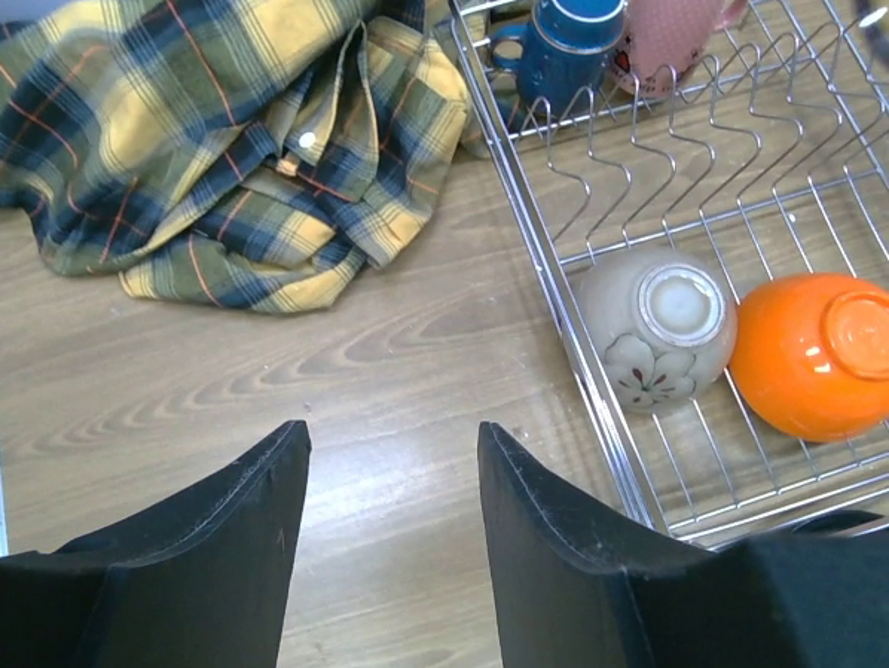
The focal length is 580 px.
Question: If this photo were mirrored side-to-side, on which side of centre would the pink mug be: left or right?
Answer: Left.

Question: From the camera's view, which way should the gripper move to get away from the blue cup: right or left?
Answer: Left.

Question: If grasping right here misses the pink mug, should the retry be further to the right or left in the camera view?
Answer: Right.

